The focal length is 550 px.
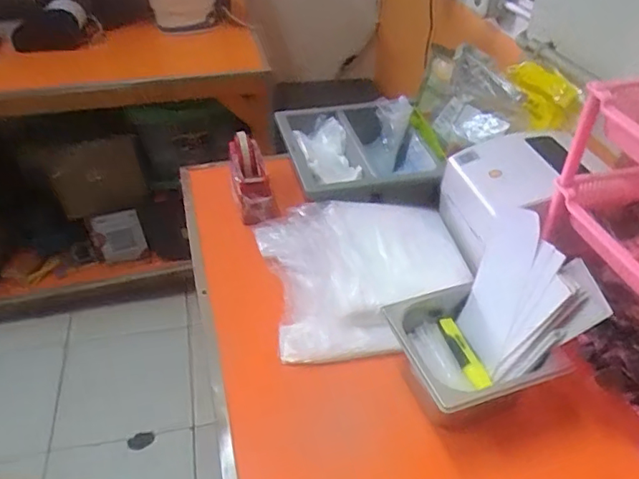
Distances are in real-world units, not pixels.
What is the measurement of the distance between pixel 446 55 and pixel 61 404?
60.37 inches

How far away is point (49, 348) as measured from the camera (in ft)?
6.194

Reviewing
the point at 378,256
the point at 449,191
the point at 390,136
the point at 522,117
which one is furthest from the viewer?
the point at 390,136

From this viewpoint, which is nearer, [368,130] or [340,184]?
[340,184]

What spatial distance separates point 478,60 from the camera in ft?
3.638

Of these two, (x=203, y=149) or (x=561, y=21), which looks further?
(x=203, y=149)

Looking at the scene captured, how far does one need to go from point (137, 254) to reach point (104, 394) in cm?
51.7

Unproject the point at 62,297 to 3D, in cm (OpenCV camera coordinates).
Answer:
(-95.4, 21.7, 206.2)

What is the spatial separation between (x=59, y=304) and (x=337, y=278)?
5.250 feet

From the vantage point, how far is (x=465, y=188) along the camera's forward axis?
901 mm

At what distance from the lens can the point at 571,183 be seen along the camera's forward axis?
2.483 ft

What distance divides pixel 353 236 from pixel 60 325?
1.478m

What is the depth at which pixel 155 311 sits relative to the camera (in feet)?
6.777

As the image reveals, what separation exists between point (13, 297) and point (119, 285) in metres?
0.380

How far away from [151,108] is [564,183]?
1387mm

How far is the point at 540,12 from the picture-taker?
1107 mm

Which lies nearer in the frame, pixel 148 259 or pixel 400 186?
pixel 400 186

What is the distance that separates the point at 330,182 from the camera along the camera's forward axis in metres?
1.028

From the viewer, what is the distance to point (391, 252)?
854mm

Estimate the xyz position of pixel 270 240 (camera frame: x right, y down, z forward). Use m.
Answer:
(-0.084, 0.002, 0.955)

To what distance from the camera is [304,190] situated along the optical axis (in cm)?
98.3

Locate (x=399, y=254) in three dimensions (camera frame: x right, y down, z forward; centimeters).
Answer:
(12.1, 2.2, 84.2)

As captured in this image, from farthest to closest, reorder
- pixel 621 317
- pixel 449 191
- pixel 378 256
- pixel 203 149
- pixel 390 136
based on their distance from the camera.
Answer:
1. pixel 203 149
2. pixel 390 136
3. pixel 449 191
4. pixel 378 256
5. pixel 621 317
